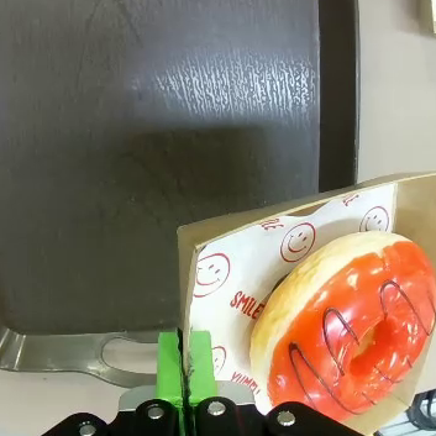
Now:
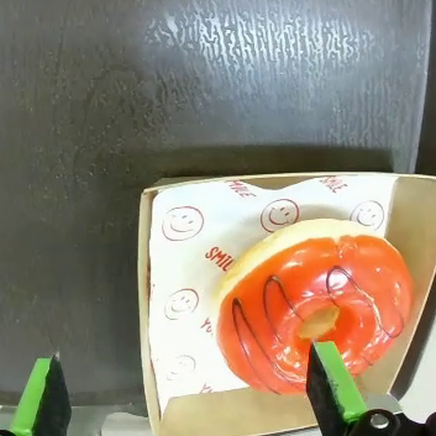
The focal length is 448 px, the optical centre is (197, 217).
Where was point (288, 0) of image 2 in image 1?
[217, 36]
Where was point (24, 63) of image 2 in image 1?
[58, 79]
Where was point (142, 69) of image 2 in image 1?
[129, 82]
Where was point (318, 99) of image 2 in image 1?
[241, 97]
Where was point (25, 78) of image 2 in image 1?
[59, 88]
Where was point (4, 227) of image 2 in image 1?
[41, 186]
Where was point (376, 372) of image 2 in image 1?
hidden
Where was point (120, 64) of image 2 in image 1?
[116, 79]
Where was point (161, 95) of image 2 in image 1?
[141, 98]
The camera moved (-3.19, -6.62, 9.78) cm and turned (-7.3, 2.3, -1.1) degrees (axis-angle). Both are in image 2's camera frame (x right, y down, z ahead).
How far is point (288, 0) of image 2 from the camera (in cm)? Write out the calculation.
Same point in image 1: (217, 36)
Lens distortion: too large to triangulate
Depth ≈ 16.4 cm
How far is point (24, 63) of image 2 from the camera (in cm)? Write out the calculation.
Same point in image 1: (58, 79)
Lens distortion: too large to triangulate
Depth ≈ 16.3 cm
